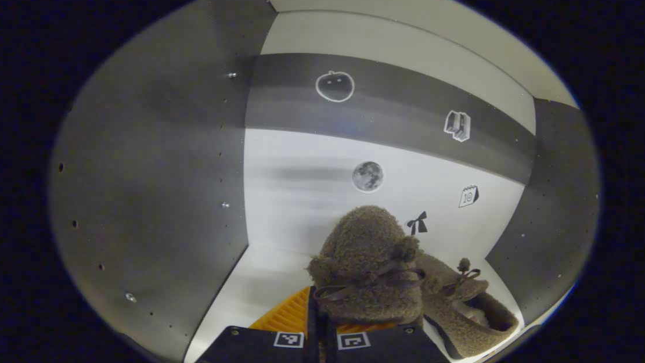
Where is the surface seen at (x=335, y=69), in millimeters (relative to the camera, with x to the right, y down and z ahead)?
(17, -153, 184)

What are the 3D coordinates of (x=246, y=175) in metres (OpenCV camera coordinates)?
(-0.103, -0.011, 0.236)

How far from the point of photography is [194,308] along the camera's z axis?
11.1cm

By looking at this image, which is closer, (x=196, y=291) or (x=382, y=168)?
(x=196, y=291)

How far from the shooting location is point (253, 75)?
189mm

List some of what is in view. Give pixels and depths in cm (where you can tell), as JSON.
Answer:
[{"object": "fuzzy brown shoe", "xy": [365, 252]}, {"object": "white back panel", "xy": [301, 180], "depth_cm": 23.6}]

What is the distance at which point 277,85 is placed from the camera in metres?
0.195

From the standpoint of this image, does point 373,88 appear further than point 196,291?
Yes

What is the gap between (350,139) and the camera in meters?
0.214

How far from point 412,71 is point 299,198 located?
0.810 feet

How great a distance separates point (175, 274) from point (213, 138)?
5.69 inches

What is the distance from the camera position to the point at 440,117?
19.1cm

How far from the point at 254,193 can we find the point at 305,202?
73 millimetres

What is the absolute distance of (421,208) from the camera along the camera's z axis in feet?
0.776

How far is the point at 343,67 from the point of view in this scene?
0.182m

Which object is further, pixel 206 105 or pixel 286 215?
pixel 286 215

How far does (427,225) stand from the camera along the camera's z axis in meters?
0.245

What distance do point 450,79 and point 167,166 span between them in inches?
12.65
